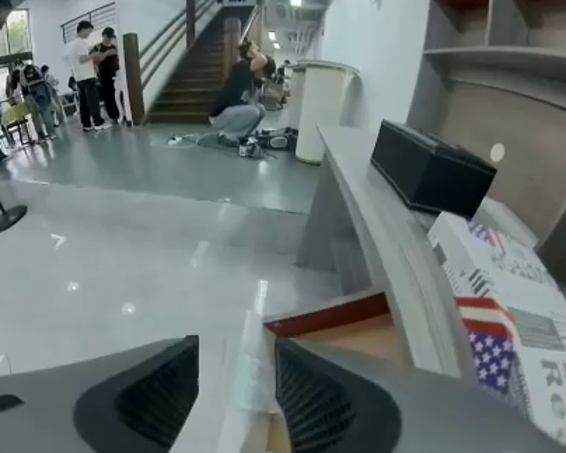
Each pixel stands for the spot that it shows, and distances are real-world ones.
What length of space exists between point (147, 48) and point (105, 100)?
112.2 centimetres

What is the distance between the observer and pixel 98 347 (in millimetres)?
602

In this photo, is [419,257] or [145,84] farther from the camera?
[145,84]

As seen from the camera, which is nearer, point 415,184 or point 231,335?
point 415,184

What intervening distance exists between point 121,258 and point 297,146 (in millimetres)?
1580

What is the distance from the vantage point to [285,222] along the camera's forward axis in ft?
3.674

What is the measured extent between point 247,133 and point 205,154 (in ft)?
1.725

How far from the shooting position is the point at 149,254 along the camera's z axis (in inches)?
41.67

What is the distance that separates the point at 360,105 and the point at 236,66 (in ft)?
3.642

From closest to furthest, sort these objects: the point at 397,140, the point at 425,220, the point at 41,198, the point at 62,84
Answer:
the point at 425,220 < the point at 397,140 < the point at 41,198 < the point at 62,84

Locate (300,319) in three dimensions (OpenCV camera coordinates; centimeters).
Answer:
(2.9, 13.7, 30.2)

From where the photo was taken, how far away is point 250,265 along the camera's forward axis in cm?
114.8

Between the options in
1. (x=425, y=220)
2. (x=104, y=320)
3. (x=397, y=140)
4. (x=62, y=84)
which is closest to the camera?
(x=425, y=220)

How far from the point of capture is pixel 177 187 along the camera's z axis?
1.137 m

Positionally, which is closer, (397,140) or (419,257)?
(419,257)

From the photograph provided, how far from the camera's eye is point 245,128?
6.191ft

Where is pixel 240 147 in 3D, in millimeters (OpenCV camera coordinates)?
(-340, -662, 1694)

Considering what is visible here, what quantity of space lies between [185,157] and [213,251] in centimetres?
87.0

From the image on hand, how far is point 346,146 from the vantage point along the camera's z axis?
53.0 centimetres

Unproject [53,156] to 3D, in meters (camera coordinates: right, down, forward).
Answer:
(-2.443, -0.841, 1.427)

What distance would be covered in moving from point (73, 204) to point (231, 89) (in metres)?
1.641

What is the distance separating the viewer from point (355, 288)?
0.780m

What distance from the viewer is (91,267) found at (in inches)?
34.99
